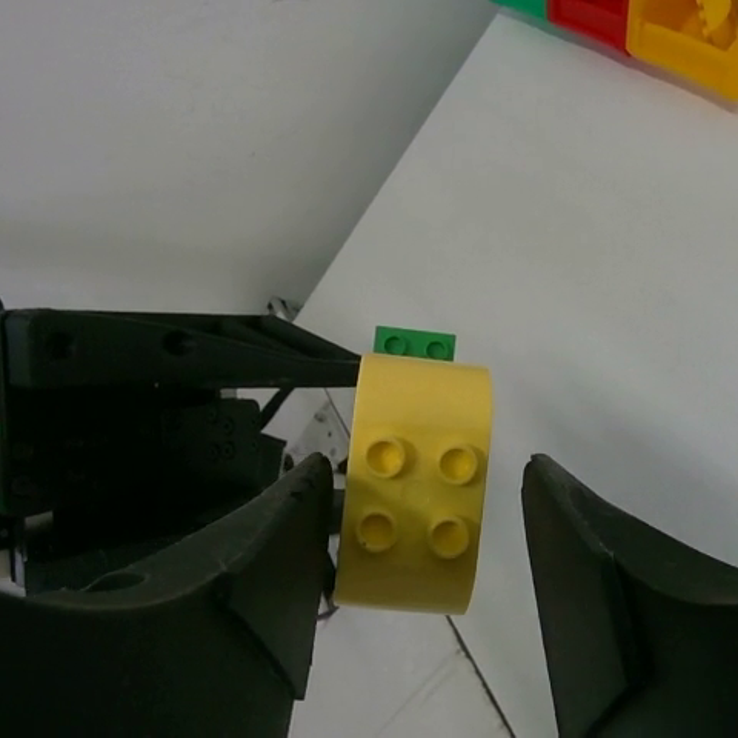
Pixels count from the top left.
teleop here, will the yellow lego at (422, 422) fit between the pads at 7 cm open? yes
Give me the range from the camera to the attached green brick at (398, 342). 19.4 cm from the camera.
Could you tell me how long the yellow lego at (422, 422) is in the real world? Probably 5.9 cm.
